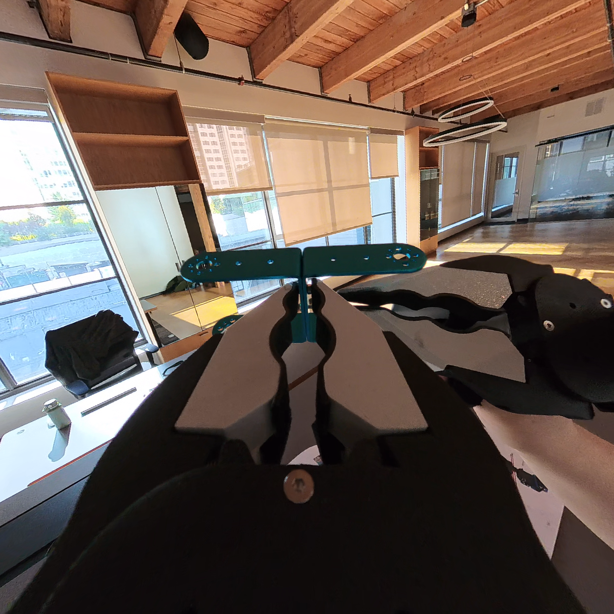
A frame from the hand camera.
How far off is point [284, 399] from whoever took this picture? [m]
It's roughly 0.075 m from the lens.
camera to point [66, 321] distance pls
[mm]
I'd estimate 2721 mm.
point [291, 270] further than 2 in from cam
yes
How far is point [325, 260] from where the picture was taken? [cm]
Around 13.4 cm.
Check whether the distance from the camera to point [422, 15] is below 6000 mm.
yes
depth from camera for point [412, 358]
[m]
Estimated at 0.084 m.
